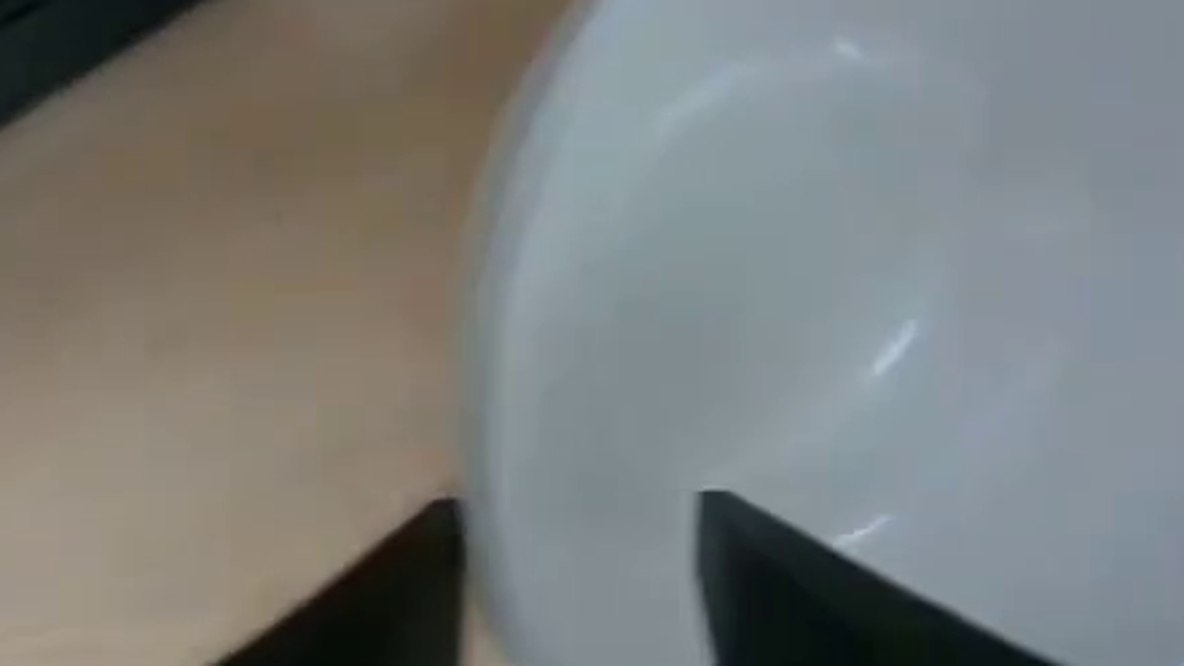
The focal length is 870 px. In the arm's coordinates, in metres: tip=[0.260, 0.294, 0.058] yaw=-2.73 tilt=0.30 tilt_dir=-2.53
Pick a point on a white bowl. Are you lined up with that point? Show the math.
White bowl: at (914, 261)
Spot straight below the gripper: (510, 455)
Error right in the picture ≈ 0.080 m
Error up in the picture ≈ 0.025 m
Picture right, in the arm's axes = (cos(yaw), sin(yaw)) = (cos(-2.73), sin(-2.73)) = (-0.916, -0.400)
Picture up, in the arm's axes = (-sin(yaw), cos(yaw)) = (0.400, -0.916)
Move = error right × picture right + error up × picture up = 0.080 × (-0.916, -0.400) + 0.025 × (0.400, -0.916) = (-0.063, -0.055) m
New position = tip + move = (0.260, 0.294) + (-0.063, -0.055) = (0.197, 0.239) m
Distance to move = √((-0.063)² + (-0.055)²) = 0.084 m
Lined up (within 0.02 m)? 0.084 ≥ 0.02, so no
